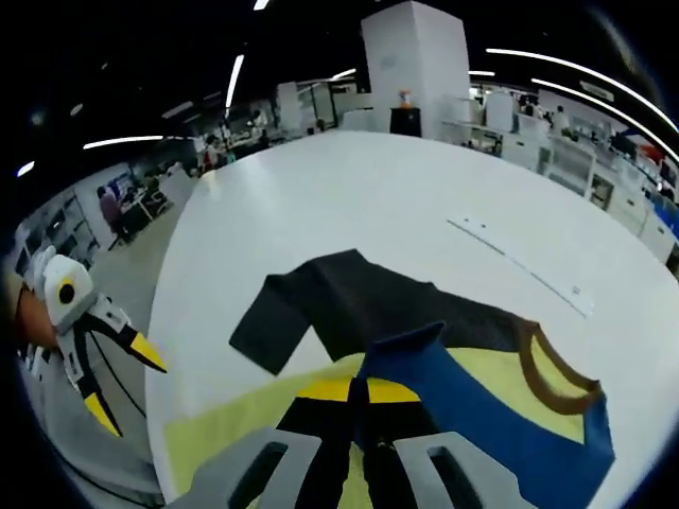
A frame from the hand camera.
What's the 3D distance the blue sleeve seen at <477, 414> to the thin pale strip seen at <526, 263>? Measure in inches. ~9.5 in
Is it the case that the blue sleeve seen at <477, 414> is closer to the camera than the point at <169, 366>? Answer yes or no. Yes
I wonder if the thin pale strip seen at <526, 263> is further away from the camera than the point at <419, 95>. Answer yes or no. No
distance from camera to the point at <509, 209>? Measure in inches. ~14.7 in
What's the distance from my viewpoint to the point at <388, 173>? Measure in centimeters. ~57.2 cm
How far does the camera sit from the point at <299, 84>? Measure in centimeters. ~403.7 cm
